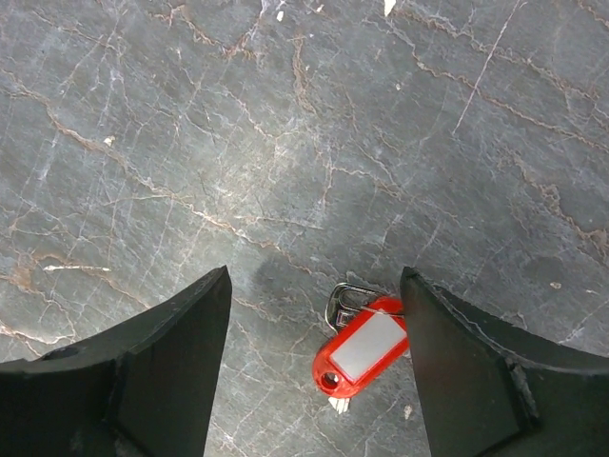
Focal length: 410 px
> What's the depth of pixel (402, 230) in this frame (cm)? Use a full sentence.
Relative to the camera, pixel (402, 230) sits at a depth of 15.8 cm.
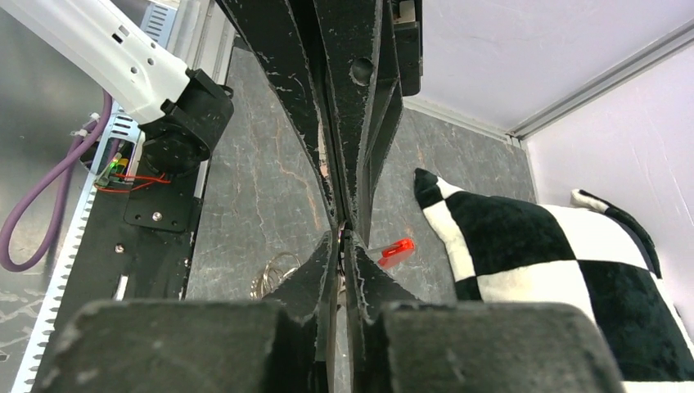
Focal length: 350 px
> What's the depth of pixel (413, 191) in this frame (cm)? Use a full sentence.
Relative to the camera, pixel (413, 191) sits at a depth of 64.2 cm.
